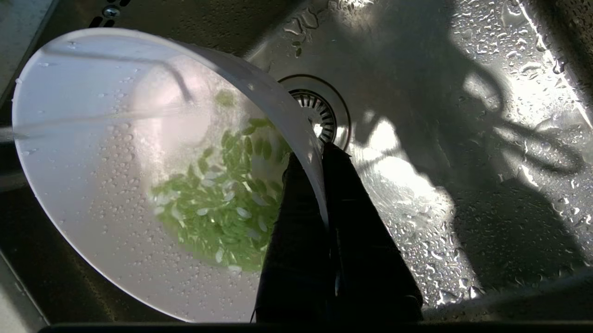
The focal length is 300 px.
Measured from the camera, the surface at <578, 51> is 0.215 m away.
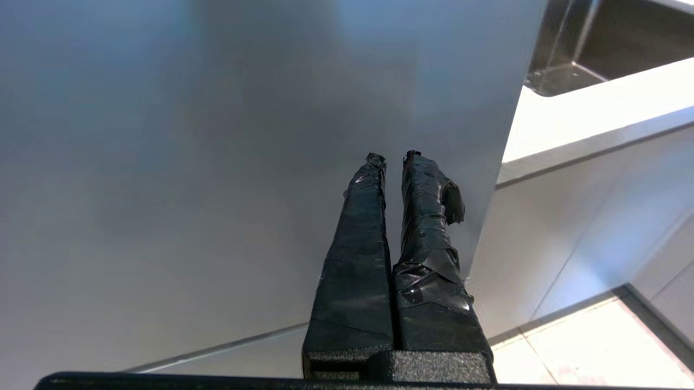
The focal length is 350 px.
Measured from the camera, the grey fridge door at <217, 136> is 0.217 m away.
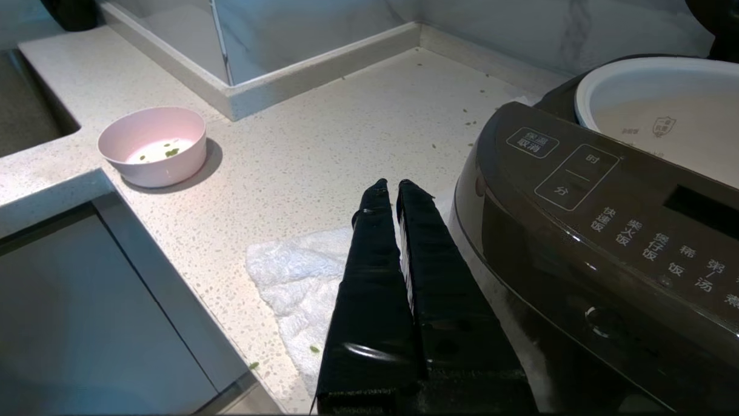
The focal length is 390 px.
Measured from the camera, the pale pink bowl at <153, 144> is 0.496 m away.
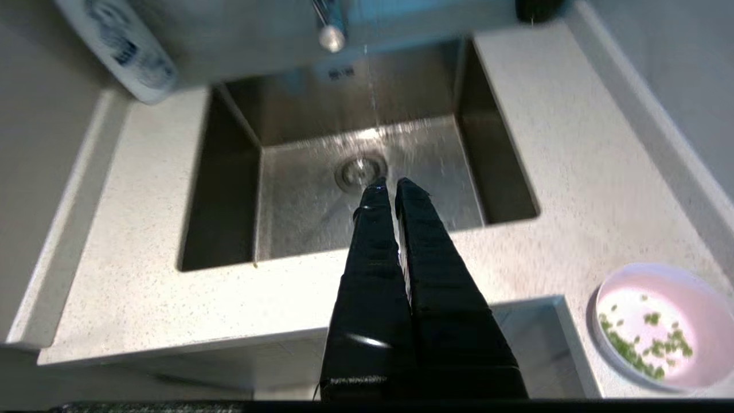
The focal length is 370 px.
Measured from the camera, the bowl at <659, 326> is 0.379 m away.
